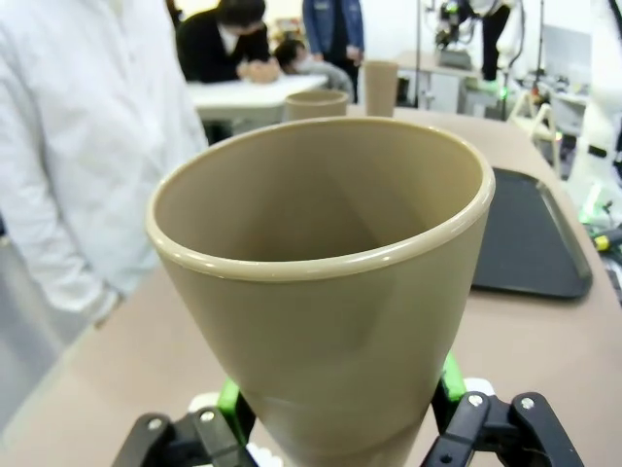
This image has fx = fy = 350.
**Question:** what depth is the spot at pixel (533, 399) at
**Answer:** Looks like 8.2 centimetres.

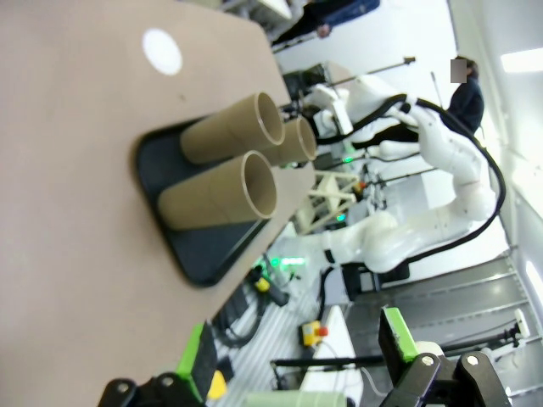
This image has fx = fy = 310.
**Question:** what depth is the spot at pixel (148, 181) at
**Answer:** Looks like 42.2 centimetres.

